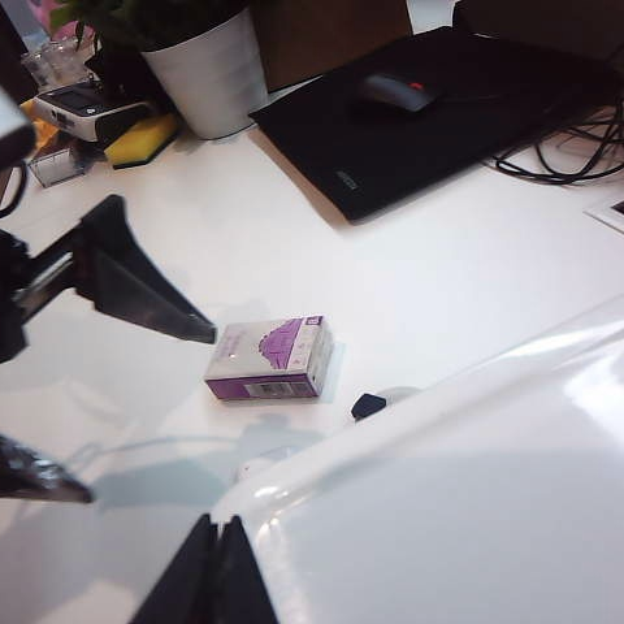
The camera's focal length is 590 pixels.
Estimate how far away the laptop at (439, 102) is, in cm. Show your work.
Actual span ≈ 29.8 cm
Endpoints: (296, 169), (554, 50)
Apparent span = √((554 - 296)² + (169 - 50)²) = 284 px
Depth = focal length × actual span / apparent span = 590 × 29.8 / 284 = 61.9 cm
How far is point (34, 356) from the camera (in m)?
0.544
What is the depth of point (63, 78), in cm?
113.9
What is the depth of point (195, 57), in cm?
77.4
